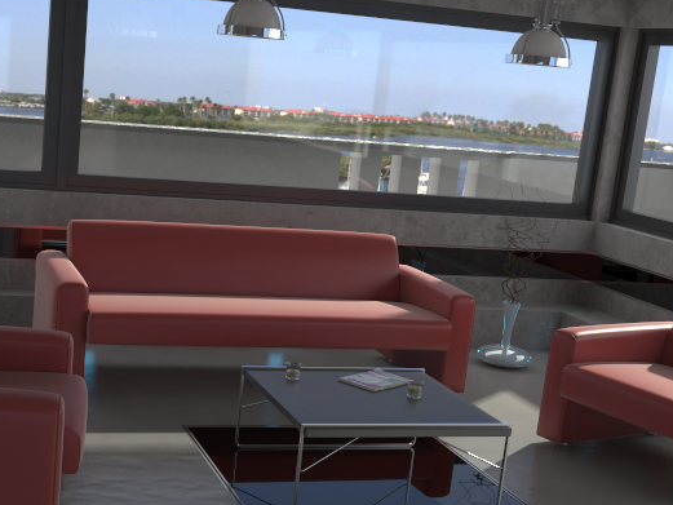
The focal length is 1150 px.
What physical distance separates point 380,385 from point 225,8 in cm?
350

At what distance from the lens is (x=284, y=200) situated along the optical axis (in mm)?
8421

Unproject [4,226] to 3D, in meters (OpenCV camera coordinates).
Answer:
(-2.25, -0.18, 7.65)

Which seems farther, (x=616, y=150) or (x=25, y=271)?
(x=616, y=150)

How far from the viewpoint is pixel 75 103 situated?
25.5 feet

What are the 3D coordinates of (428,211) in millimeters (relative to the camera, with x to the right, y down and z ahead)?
(690, -310, 8843)

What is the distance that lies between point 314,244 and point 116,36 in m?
1.98

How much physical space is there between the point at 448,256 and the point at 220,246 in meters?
2.22

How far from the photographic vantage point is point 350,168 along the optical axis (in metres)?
8.63

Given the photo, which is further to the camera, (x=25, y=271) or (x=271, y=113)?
(x=271, y=113)

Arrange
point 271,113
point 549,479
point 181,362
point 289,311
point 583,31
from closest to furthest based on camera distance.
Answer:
1. point 549,479
2. point 289,311
3. point 181,362
4. point 271,113
5. point 583,31

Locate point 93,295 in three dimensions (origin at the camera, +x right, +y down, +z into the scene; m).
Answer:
(-1.46, 0.25, 6.78)

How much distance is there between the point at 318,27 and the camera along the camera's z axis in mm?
8354

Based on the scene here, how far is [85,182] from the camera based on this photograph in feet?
25.9

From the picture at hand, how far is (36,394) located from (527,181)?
579 centimetres

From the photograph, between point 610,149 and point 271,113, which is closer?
point 271,113

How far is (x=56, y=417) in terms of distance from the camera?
407 cm

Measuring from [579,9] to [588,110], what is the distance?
2.65 feet

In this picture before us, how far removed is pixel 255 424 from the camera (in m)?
6.27

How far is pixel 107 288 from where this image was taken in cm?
706

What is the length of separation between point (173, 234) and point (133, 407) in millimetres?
1383

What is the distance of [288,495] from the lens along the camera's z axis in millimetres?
5267

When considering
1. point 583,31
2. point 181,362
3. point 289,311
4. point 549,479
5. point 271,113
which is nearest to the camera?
point 549,479
